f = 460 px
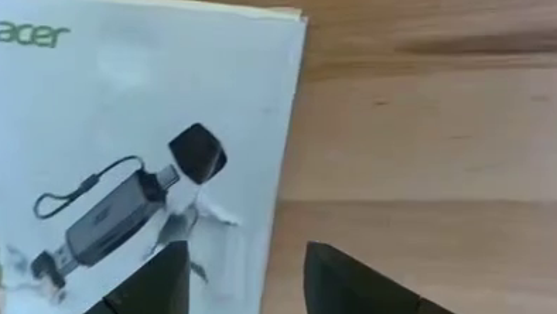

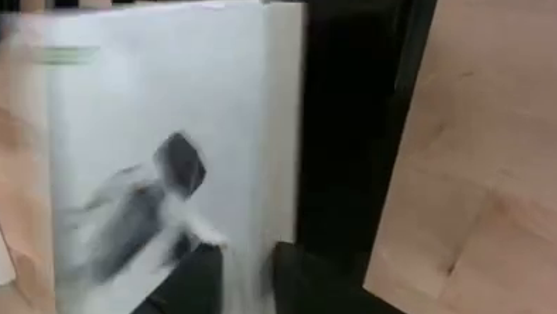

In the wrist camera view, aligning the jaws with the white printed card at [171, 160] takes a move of twenty millimetres left and twenty-four millimetres up.
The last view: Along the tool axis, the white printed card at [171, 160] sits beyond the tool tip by seven millimetres.
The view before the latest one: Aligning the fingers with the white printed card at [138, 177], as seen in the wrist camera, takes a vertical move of eleven millimetres up.
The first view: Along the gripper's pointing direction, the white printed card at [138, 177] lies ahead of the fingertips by thirty-two millimetres.
